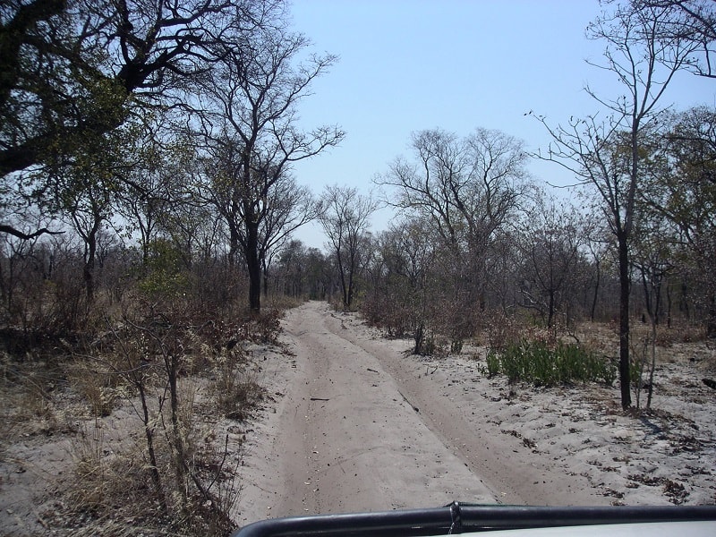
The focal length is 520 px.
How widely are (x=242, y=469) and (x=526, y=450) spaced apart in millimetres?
3727

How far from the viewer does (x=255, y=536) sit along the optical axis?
6.41 ft

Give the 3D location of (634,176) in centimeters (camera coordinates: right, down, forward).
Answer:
(386, -128, 731)

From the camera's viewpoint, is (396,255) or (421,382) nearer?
(421,382)

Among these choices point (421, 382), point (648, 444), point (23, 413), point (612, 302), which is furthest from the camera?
point (612, 302)

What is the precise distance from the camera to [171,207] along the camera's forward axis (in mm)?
9727

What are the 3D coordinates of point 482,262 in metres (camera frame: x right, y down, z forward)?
(4.64, -0.22, 19.42)

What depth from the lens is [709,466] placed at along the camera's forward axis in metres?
5.52

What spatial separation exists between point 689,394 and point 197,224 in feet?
30.6

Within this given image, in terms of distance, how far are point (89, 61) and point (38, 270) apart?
390 cm

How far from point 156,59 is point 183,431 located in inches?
386

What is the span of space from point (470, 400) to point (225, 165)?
8.40m

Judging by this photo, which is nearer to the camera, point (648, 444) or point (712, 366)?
point (648, 444)

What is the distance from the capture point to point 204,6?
38.0ft

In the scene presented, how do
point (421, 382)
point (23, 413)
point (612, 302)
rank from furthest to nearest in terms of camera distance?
point (612, 302)
point (421, 382)
point (23, 413)

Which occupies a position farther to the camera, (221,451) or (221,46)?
(221,46)

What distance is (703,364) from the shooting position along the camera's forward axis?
12.0 metres

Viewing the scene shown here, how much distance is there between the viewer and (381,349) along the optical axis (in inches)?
637

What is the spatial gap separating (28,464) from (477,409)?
22.1 ft

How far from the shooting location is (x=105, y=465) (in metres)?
4.12

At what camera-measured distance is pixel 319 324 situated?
26.1 metres

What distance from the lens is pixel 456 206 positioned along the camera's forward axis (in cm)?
3491

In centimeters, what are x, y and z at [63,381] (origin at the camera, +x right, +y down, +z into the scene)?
(-374, 144, 665)
